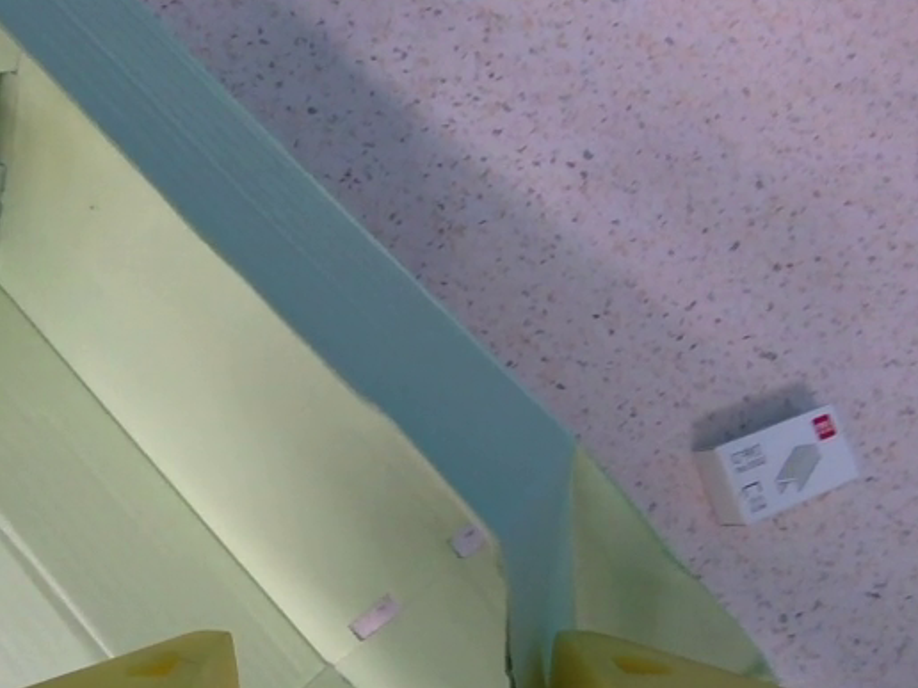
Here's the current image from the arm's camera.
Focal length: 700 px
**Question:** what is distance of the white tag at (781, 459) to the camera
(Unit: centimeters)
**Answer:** Its depth is about 25.5 cm.

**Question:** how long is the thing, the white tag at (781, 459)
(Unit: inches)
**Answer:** Around 2.2 in long.

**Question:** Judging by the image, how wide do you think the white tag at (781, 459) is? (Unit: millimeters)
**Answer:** Just about 30 mm.

